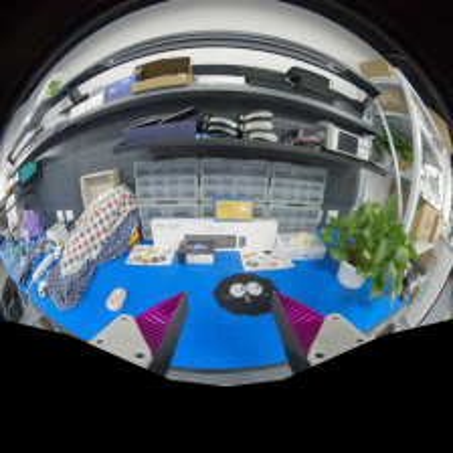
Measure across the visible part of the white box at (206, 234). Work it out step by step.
True size ≈ 53.2 cm
Opposite edges: (154, 234), (276, 234)
Apparent size = 276 − 154 = 122 px
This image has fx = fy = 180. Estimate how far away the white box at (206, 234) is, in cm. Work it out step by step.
Depth = focal length × true size / apparent size = 180 × 53.2 / 122 = 78.5 cm
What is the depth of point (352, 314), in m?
0.422
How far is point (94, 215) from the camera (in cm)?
64.4
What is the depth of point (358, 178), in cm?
86.6
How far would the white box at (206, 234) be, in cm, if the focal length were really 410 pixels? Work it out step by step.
Depth = focal length × true size / apparent size = 410 × 53.2 / 122 = 178.8 cm
